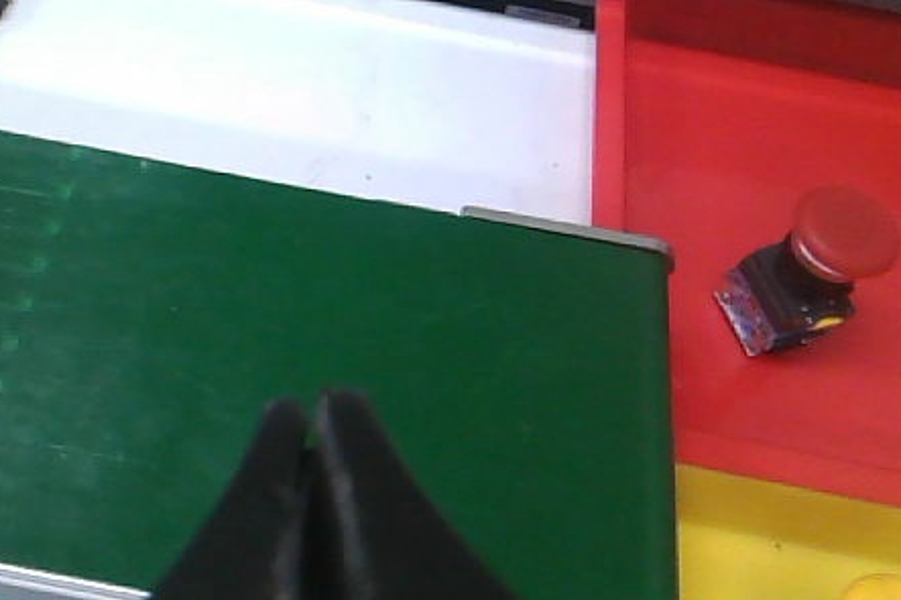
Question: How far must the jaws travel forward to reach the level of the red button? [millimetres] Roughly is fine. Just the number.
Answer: 244

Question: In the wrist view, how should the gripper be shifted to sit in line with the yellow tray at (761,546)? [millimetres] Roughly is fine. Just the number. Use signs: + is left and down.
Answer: (-167, 183)

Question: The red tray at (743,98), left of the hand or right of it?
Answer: right

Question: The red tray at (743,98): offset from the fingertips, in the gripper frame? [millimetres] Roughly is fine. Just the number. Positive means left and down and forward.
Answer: (-213, 57, 392)

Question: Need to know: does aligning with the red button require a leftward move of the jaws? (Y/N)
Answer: N

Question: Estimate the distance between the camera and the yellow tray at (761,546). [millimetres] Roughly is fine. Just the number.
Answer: 379

